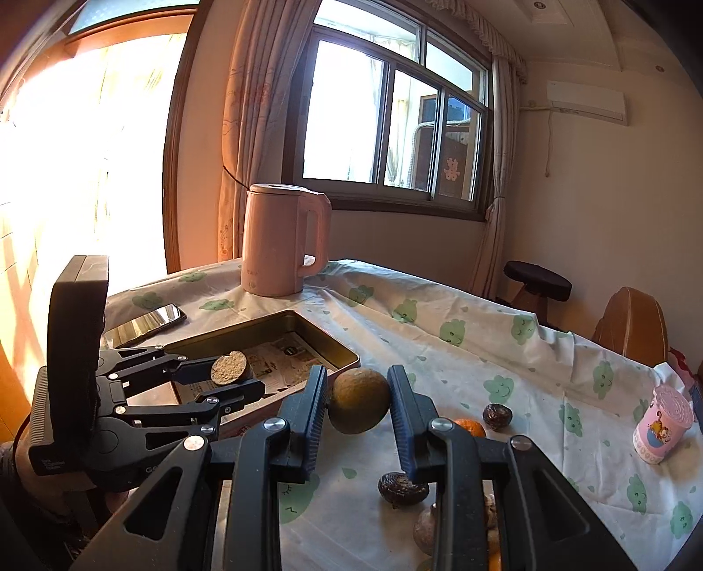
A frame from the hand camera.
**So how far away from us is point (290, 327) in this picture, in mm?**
395 mm

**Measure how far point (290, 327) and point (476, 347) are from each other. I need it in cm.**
29 cm

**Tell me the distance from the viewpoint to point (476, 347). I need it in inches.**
16 in

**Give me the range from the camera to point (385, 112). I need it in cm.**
131 cm

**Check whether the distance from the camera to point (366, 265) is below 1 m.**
yes

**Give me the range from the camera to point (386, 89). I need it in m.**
1.24 m

